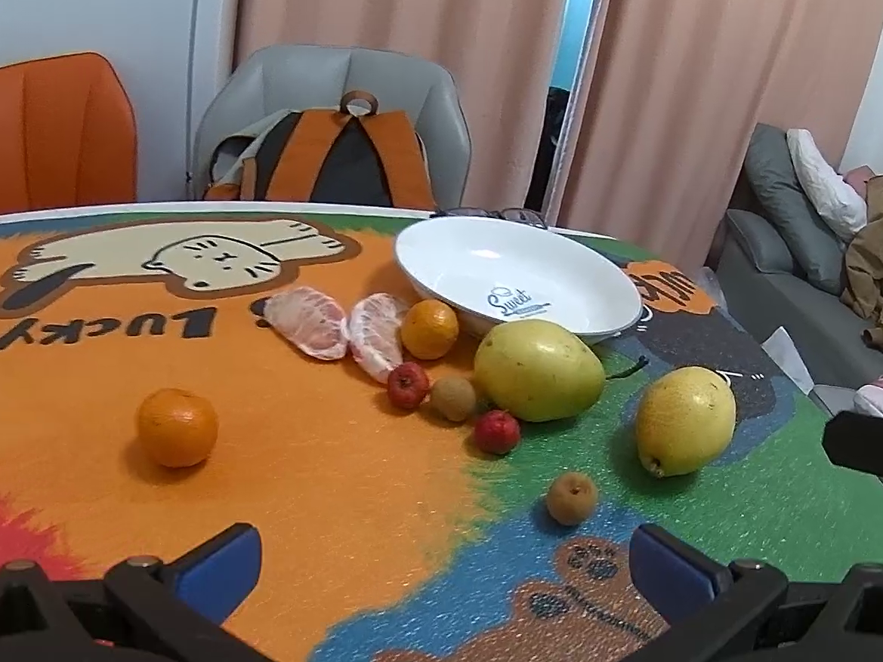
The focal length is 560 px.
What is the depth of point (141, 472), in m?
0.26
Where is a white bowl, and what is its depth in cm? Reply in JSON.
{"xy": [518, 272], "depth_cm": 50.4}
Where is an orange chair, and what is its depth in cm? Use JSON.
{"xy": [27, 132], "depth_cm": 76.0}
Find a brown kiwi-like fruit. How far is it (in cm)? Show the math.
Position in the image: (454, 396)
Endpoints: (429, 399), (477, 399)
Size in pixels = 477 - 429 = 48 px
Real size ≈ 2.8 cm
Depth = focal length × real size / size in pixels = 560 × 2.8 / 48 = 32.7 cm
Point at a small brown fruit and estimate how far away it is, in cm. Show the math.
Position in the image: (572, 498)
Endpoints: (552, 518), (591, 479)
Size in pixels = √((591 - 552)² + (518 - 479)²) = 55 px
Real size ≈ 2.8 cm
Depth = focal length × real size / size in pixels = 560 × 2.8 / 55 = 28.5 cm
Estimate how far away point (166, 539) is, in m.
0.23
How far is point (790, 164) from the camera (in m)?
1.83
